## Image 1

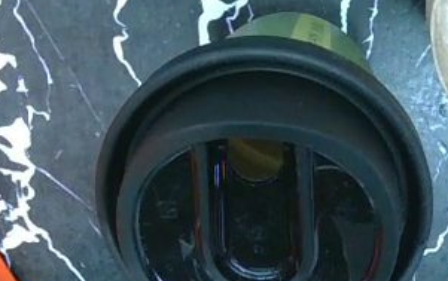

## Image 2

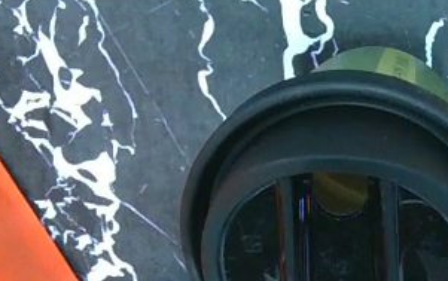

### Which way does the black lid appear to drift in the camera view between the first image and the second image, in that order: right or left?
Right

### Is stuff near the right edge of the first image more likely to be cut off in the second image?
Yes

